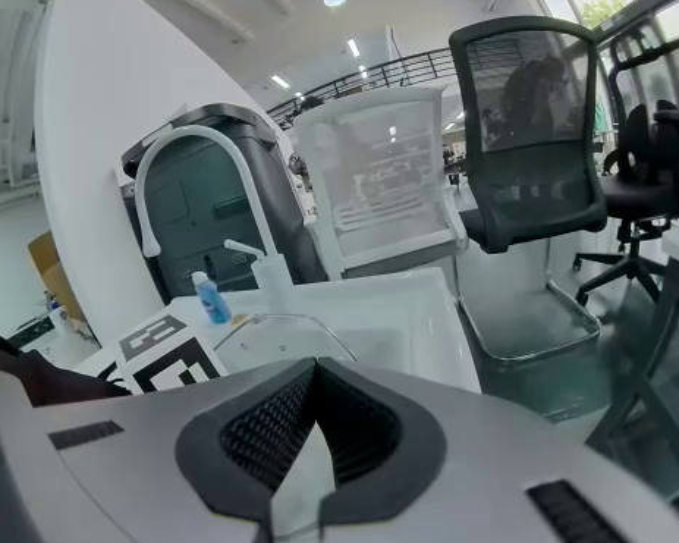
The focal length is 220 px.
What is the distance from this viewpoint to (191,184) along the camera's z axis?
0.574 meters

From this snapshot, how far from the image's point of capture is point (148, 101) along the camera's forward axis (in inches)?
43.61

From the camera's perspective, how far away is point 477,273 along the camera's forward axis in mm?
1186

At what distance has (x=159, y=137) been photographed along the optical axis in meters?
0.458

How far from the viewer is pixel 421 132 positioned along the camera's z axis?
586mm

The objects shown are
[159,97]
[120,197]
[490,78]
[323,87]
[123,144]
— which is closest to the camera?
[490,78]

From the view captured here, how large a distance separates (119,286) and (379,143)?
95.6cm

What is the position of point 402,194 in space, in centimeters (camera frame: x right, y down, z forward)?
(21.1, -25.0, 69.2)

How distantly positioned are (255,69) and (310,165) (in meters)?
5.880

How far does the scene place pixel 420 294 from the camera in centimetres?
33.2

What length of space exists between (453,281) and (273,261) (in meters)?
0.978

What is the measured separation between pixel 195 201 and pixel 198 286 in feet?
1.211

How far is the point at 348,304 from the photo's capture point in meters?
0.373

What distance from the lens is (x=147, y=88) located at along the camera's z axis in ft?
3.520

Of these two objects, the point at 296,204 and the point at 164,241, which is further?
the point at 296,204

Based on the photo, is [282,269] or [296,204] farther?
[296,204]

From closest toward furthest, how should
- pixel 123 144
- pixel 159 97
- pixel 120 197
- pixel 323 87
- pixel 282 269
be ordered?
pixel 282 269 < pixel 120 197 < pixel 123 144 < pixel 159 97 < pixel 323 87

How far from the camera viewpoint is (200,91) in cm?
167.1

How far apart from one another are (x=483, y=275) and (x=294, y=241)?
106.9 cm

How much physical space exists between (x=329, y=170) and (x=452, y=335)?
562mm

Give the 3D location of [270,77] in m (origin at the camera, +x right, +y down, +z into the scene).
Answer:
(-1.616, -4.764, 4.076)

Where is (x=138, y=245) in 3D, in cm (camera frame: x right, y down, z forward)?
(-71.2, -7.7, 60.3)
